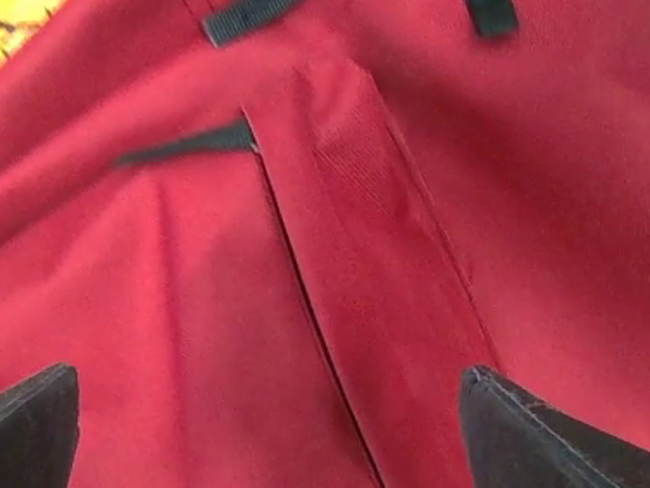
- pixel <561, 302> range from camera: 21.5 cm.
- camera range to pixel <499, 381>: 12.6 cm.
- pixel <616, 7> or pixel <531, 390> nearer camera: Pixel <616, 7>.
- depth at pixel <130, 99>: 22.4 cm.
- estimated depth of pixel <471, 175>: 21.9 cm.
